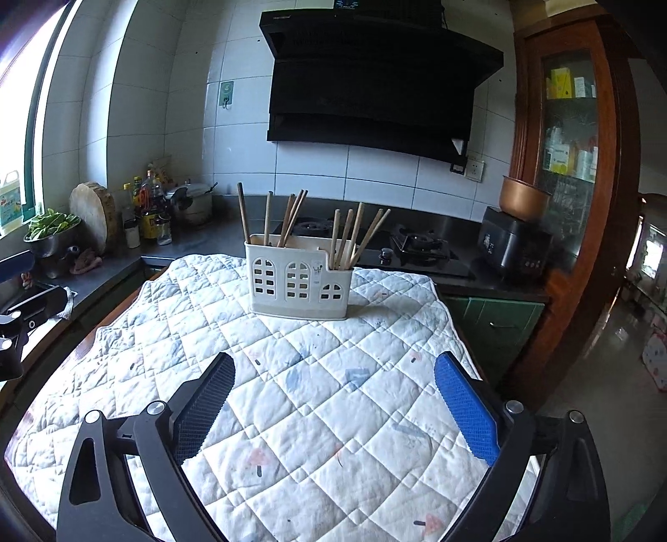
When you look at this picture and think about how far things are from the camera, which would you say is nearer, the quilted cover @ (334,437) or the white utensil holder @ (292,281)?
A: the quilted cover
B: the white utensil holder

A: the quilted cover

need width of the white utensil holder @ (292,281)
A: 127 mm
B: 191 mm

B: 191 mm

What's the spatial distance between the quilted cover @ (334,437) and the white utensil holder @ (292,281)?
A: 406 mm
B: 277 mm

B: 277 mm

